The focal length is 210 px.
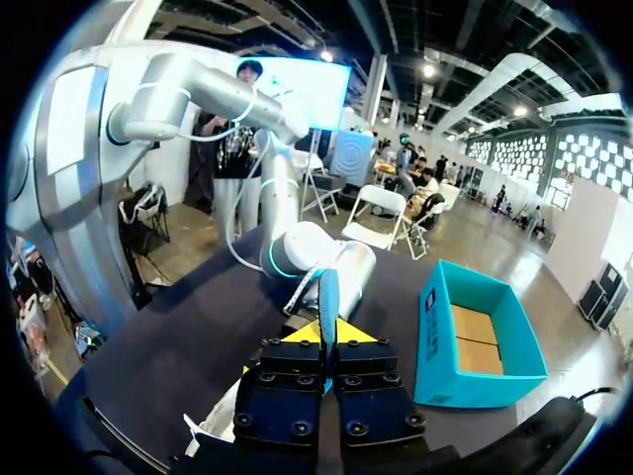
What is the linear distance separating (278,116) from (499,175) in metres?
8.068

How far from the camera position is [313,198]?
343.2 centimetres

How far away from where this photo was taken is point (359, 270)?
429 mm

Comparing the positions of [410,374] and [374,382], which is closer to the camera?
[374,382]

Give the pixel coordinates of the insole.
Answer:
(328, 298)

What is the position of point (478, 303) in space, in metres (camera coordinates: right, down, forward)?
(0.486, 0.197, 0.540)

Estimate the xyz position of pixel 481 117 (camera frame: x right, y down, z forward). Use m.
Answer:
(5.388, -4.509, 4.950)

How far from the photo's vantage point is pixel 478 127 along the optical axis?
5.301m

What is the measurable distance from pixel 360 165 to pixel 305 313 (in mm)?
3054

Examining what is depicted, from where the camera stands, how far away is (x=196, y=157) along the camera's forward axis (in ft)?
7.765

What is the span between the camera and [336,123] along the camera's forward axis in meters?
1.568

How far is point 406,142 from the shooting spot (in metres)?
2.981

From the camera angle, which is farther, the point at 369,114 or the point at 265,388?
the point at 369,114

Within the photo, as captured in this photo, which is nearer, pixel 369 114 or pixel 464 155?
pixel 369 114

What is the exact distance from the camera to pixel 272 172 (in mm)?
504

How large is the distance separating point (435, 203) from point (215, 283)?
2208mm

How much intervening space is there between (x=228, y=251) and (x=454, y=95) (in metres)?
8.143

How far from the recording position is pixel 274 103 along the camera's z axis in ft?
1.434
